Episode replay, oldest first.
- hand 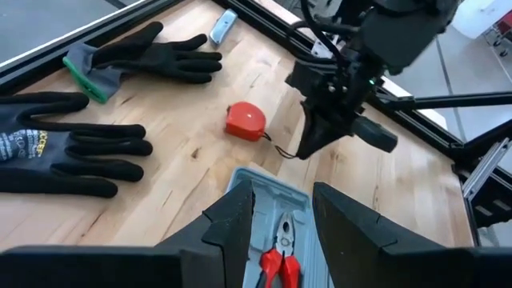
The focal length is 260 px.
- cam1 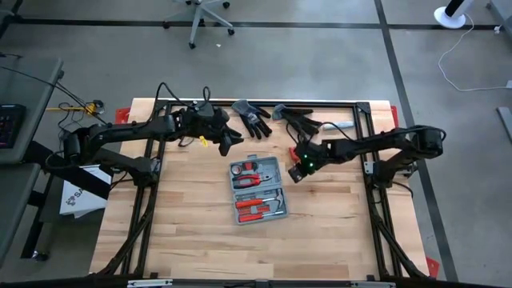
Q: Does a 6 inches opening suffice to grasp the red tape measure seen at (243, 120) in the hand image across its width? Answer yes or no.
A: yes
